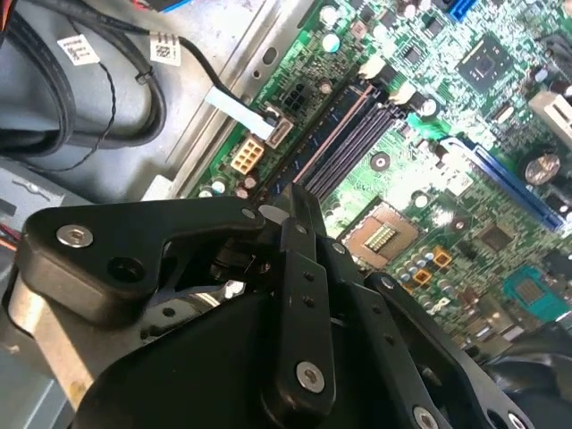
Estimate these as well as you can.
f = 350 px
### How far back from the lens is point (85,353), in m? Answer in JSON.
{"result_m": 0.061}

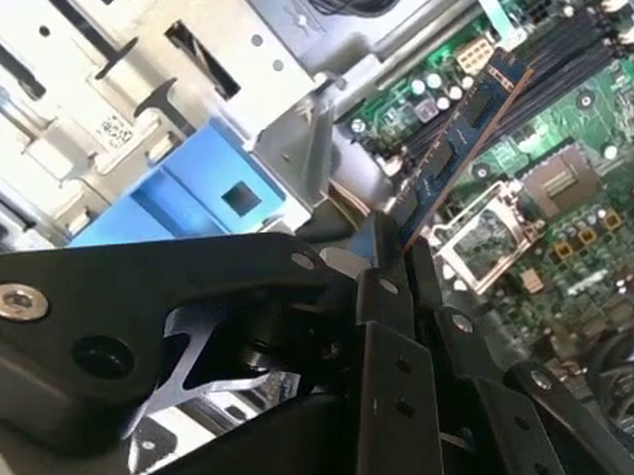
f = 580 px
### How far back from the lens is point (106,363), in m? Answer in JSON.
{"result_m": 0.072}

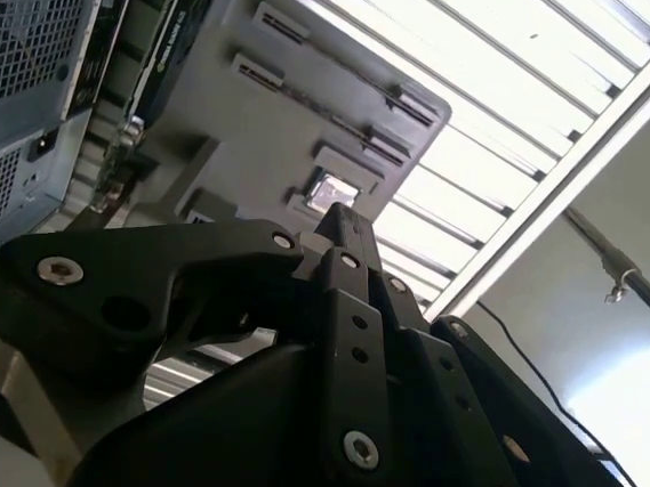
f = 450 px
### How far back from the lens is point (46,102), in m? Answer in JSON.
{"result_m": 0.263}

